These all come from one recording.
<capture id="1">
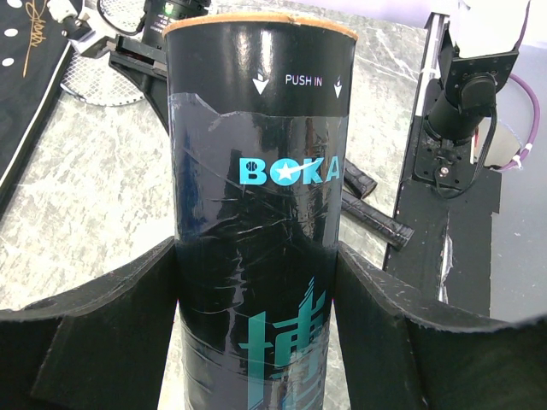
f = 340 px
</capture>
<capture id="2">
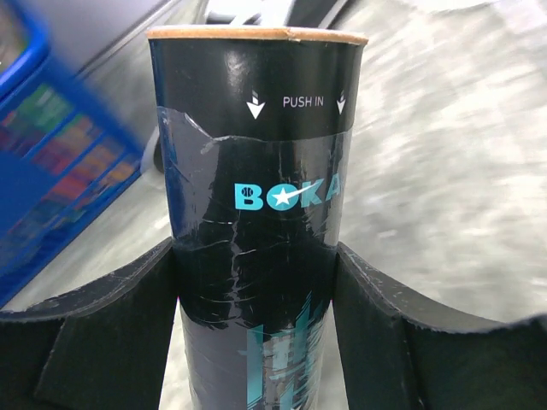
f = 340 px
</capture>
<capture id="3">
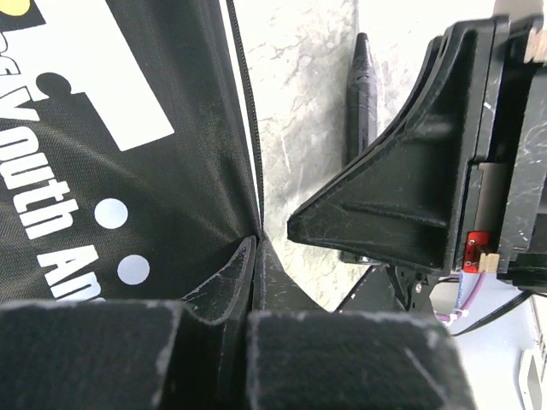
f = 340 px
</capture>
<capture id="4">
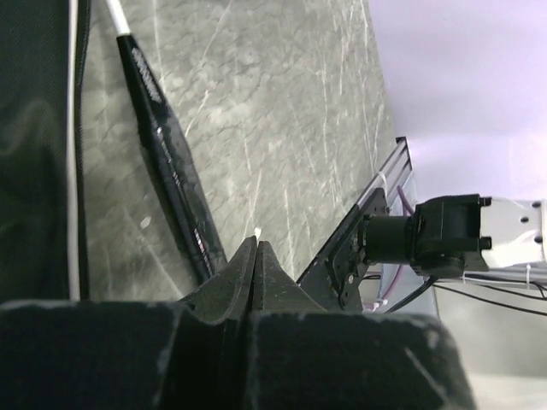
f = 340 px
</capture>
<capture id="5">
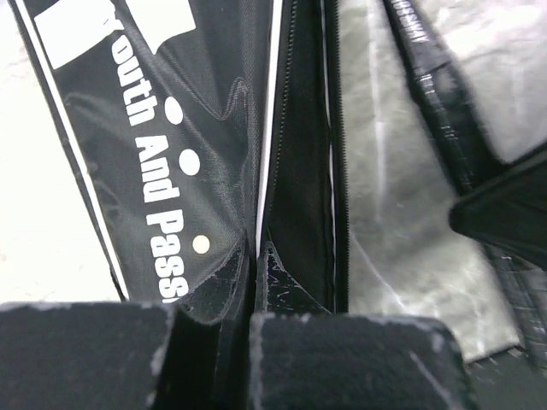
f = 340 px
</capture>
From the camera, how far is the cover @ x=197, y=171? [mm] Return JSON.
{"answer_mm": 186}
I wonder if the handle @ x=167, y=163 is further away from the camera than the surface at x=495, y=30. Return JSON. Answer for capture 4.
{"answer": false}
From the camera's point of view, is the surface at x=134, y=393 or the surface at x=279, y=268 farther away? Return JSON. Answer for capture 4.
{"answer": "surface at x=279, y=268"}
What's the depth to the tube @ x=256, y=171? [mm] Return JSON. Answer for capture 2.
{"answer_mm": 99}
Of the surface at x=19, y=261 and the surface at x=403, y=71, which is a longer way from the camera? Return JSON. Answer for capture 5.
{"answer": "surface at x=19, y=261"}
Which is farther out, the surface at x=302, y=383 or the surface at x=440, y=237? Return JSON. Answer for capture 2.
{"answer": "surface at x=440, y=237"}
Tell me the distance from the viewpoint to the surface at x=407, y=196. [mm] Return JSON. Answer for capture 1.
{"answer_mm": 428}
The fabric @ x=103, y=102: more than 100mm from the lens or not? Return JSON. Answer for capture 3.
{"answer": true}
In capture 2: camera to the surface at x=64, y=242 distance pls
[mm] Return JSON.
{"answer_mm": 417}
